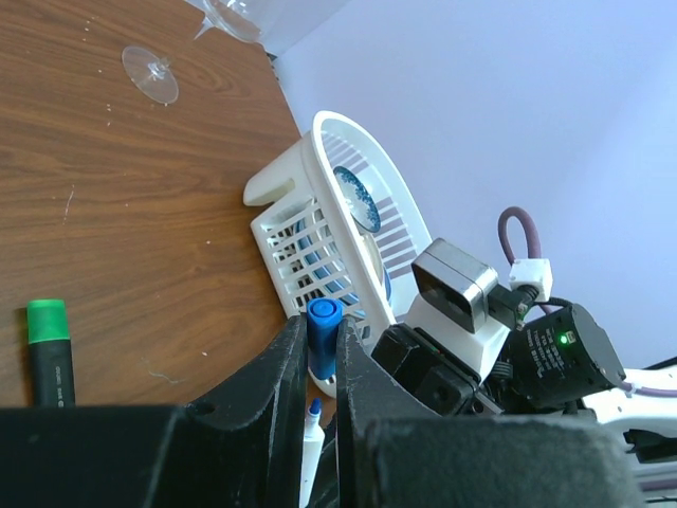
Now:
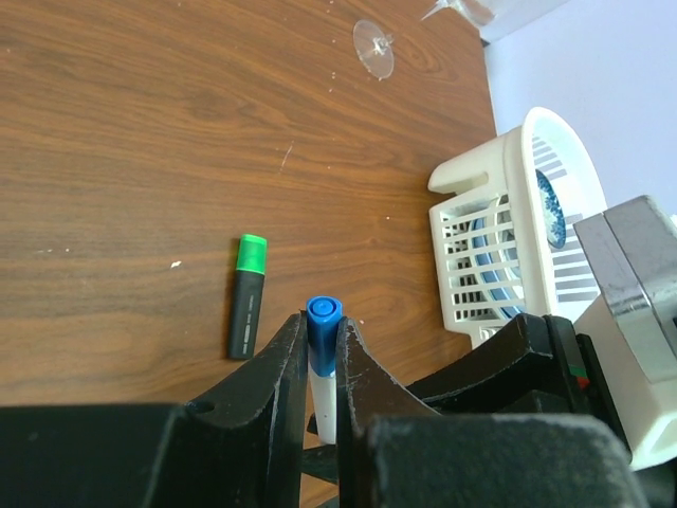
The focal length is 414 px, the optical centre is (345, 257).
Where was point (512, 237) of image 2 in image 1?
[330, 232]
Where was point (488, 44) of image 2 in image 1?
[275, 58]
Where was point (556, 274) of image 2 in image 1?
[383, 255]
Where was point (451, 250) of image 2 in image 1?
[282, 257]
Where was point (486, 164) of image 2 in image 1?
[289, 170]
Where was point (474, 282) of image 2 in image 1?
[311, 281]
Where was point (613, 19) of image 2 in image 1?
[372, 27]
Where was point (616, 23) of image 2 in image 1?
[375, 31]
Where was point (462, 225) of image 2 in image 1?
[288, 230]
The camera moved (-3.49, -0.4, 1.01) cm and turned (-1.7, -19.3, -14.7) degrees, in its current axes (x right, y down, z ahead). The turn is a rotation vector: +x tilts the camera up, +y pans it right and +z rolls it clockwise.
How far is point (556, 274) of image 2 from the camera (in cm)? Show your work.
In image 1: (383, 255)
Lens distortion: small
Without the rotation = (383, 255) rotated by (1.7, 19.3, 14.7) degrees = (533, 272)
Parallax in x = 533 - 556 = -23 px
Pixels from centre = 533 - 345 = 188 px
Depth = (focal length * move right - pixels from centre * move ahead) / parallax = (414 * (-3.49) - 188 * 1.01) / (-23) = (-1444.86 - 189.88) / (-23) = -1634.74 / (-23) = 71.1 cm
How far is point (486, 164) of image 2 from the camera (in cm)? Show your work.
In image 1: (289, 170)
Lens distortion: small
Without the rotation = (289, 170) rotated by (1.7, 19.3, 14.7) degrees = (455, 162)
Parallax in x = 455 - 486 = -31 px
Pixels from centre = 455 - 345 = 110 px
Depth = (focal length * move right - pixels from centre * move ahead) / parallax = (414 * (-3.49) - 110 * 1.01) / (-31) = (-1444.86 - 111.1) / (-31) = -1555.96 / (-31) = 50.2 cm
